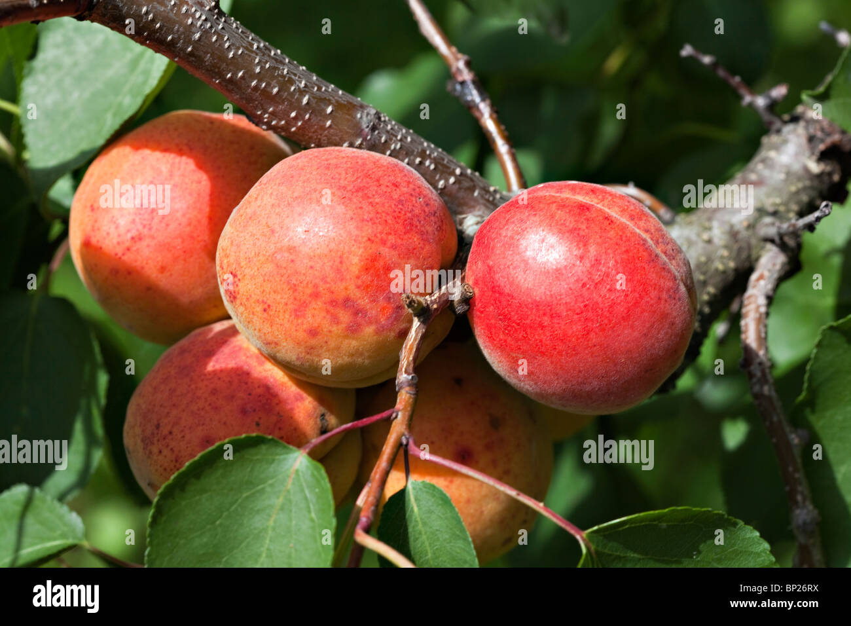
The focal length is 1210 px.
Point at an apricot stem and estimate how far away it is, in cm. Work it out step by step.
Location: (404, 399)
Opposite edges: (348, 566), (463, 272)
Size in the image = √((463 − 348)² + (566 − 272)²) = 316 px
True size ≈ 6.1 cm
Depth = focal length × true size ÷ size in the image = 1210 × 6.1 ÷ 316 = 23.4 cm
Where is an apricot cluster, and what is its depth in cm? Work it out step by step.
Location: (349, 311)
Opposite edges: (73, 255), (677, 362)
Size in the image = √((677 − 73)² + (362 − 255)²) = 613 px
True size ≈ 12.7 cm
Depth = focal length × true size ÷ size in the image = 1210 × 12.7 ÷ 613 = 25.1 cm
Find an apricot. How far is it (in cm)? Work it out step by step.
Location: (335, 263)
Opposite edges: (281, 364), (390, 158)
Size in the image = √((390 − 281)² + (364 − 158)²) = 233 px
True size ≈ 4.7 cm
Depth = focal length × true size ÷ size in the image = 1210 × 4.7 ÷ 233 = 24.4 cm
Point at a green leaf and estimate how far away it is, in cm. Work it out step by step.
Location: (677, 541)
Opposite edges: (586, 535), (766, 544)
Size in the image = √((766 − 586)² + (544 − 535)²) = 180 px
True size ≈ 3.7 cm
Depth = focal length × true size ÷ size in the image = 1210 × 3.7 ÷ 180 = 24.9 cm
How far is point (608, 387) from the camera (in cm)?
24.0
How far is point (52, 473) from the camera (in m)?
0.314
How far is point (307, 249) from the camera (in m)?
0.236
